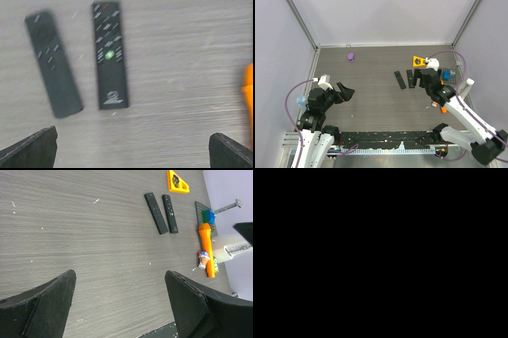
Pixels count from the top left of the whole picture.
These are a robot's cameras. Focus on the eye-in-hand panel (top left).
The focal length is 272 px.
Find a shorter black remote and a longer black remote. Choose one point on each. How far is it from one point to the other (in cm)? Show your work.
Shorter black remote: pixel (110, 53), depth ≈ 35.8 cm
Longer black remote: pixel (53, 63), depth ≈ 35.9 cm
Offset across the image ≈ 7.7 cm
Depth offset = 35.9 − 35.8 = 0.1 cm
Distance = √(offset across the image² + depth offset²) = √(7.7² + 0.1²) = 7.7 cm
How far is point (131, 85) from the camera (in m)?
0.364
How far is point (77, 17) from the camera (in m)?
0.382
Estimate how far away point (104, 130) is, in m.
0.354
